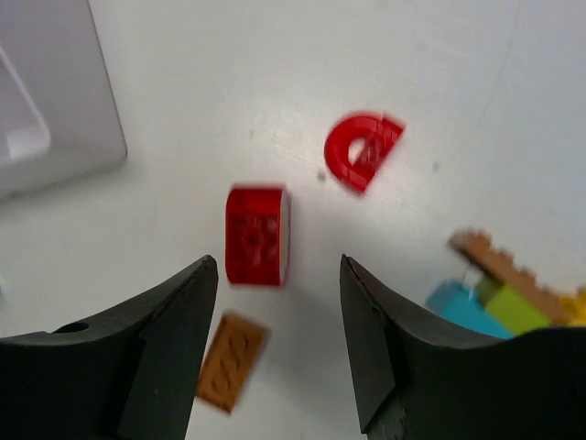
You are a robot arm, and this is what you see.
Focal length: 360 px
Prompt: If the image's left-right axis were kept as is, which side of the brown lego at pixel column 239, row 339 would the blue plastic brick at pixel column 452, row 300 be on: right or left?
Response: Right.

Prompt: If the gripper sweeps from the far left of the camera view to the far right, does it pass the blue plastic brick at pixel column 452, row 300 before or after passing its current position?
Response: After.

